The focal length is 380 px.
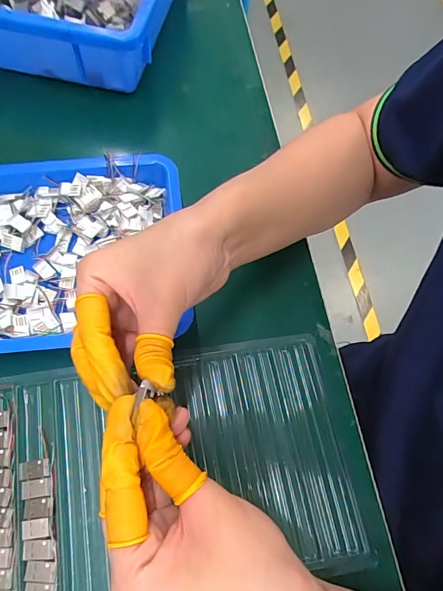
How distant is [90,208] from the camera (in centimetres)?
33.7

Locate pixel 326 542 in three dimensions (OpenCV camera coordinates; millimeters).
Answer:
(70, 165, 240)

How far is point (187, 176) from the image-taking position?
425 millimetres

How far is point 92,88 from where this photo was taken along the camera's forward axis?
0.41 meters

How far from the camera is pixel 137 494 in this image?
0.15 m

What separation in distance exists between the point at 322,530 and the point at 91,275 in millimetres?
224

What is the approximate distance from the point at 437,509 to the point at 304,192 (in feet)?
0.74

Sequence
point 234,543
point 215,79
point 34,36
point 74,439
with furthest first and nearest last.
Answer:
point 215,79 → point 34,36 → point 74,439 → point 234,543

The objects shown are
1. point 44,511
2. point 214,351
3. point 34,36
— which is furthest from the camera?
point 34,36

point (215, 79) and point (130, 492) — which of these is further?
point (215, 79)

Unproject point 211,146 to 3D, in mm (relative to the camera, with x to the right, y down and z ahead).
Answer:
(-13, -147, 412)

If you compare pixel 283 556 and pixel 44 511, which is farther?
pixel 44 511

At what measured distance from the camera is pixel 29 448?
247 mm

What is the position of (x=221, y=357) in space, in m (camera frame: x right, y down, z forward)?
(-0.001, 0.050, 0.295)

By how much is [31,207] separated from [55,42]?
0.16m

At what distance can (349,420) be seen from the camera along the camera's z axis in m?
0.28

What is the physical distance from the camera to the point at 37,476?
235mm

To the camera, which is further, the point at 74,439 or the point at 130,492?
the point at 74,439

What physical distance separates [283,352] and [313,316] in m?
0.04

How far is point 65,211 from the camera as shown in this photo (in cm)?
33.5

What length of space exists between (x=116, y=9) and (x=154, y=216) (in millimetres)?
233

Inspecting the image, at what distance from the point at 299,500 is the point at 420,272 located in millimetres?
1088

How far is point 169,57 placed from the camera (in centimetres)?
43.7
